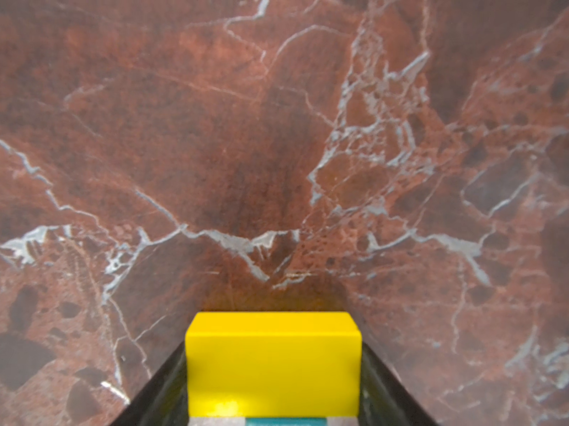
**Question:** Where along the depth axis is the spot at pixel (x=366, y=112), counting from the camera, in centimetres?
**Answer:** 9.2 centimetres.

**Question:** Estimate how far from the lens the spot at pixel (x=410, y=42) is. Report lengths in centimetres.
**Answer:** 9.1 centimetres.

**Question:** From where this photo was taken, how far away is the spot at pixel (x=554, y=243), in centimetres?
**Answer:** 10.0 centimetres.

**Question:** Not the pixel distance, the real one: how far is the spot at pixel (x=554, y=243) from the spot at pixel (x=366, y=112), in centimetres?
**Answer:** 8.9 centimetres.

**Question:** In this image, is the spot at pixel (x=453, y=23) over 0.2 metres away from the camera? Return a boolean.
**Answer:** False

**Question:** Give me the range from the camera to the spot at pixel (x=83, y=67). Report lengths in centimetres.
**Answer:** 8.5 centimetres.

